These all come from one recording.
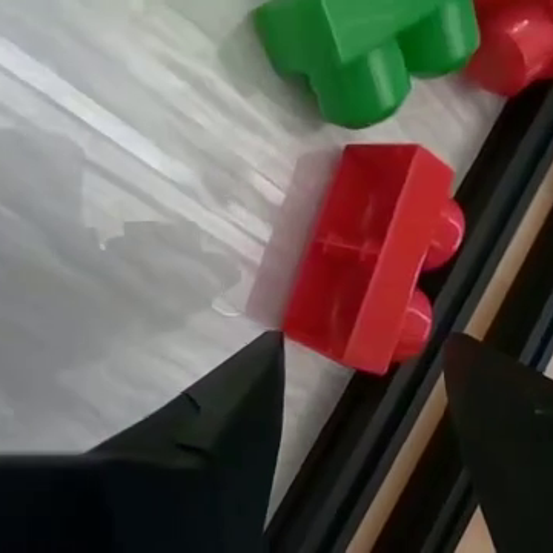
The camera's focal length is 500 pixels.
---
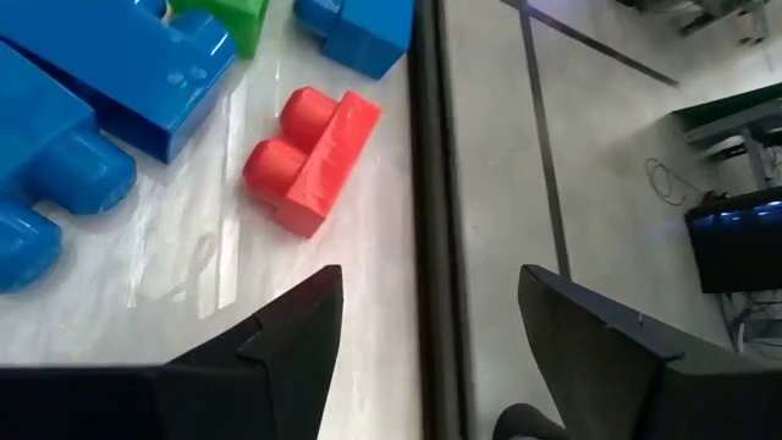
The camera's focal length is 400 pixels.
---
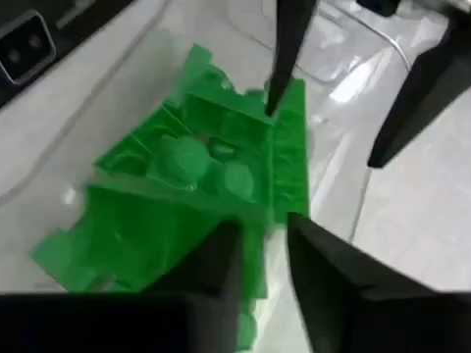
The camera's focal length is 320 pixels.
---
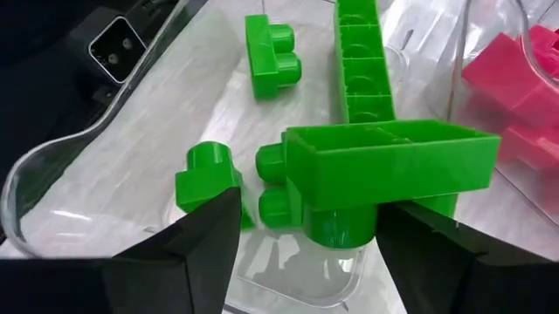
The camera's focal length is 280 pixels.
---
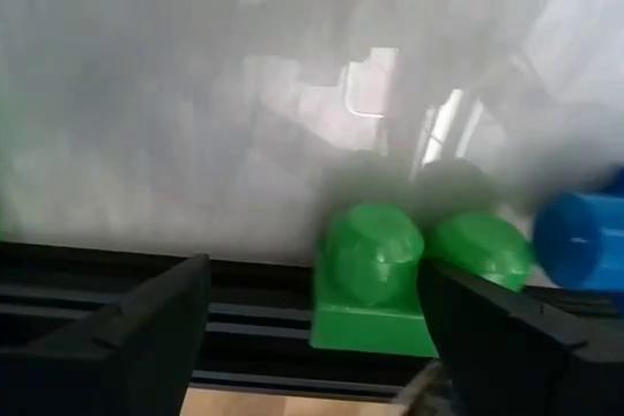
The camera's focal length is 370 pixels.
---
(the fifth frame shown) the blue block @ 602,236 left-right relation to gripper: right
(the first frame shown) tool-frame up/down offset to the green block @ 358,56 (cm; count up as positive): 6.4
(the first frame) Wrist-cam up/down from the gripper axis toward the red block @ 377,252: up
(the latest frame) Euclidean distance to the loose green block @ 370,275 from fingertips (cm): 1.4
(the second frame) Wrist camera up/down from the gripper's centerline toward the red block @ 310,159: up
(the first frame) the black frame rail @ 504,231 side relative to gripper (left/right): right
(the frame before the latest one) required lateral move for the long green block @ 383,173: right
